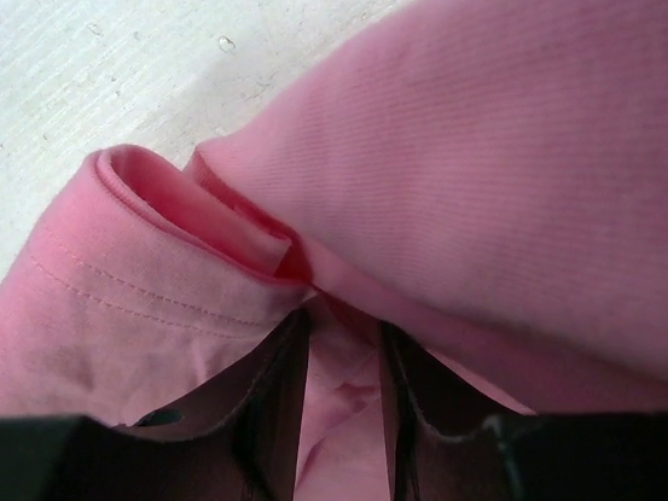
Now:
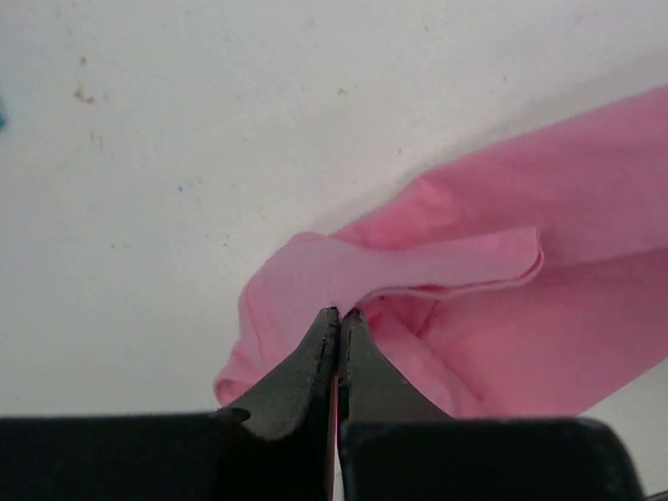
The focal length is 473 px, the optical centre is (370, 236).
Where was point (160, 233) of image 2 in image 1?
out of view
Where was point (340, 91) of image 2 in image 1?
out of view
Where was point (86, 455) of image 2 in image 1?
on the gripper
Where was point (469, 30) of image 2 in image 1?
out of view
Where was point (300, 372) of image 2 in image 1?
on the gripper
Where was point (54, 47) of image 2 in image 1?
out of view
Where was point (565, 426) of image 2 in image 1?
on the gripper
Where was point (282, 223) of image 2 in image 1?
out of view
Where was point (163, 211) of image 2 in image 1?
out of view
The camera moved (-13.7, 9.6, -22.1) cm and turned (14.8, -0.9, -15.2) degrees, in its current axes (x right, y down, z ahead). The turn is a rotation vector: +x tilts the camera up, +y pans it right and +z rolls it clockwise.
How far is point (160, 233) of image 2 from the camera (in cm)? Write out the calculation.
Match in image 1: out of view, so can't triangulate
Estimated depth ≈ 39.6 cm
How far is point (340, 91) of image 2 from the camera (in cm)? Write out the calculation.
Match in image 1: out of view, so can't triangulate
Estimated depth ≈ 38.8 cm
